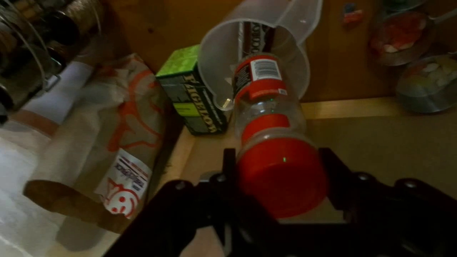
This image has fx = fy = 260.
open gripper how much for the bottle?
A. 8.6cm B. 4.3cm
B
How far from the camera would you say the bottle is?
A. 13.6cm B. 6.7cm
A
